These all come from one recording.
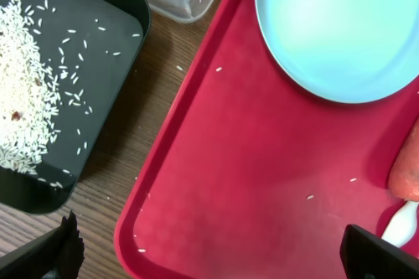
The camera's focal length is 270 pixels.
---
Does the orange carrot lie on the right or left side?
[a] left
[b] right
b
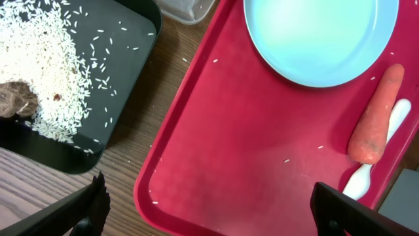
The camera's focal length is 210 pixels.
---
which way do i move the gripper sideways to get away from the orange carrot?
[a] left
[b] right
a
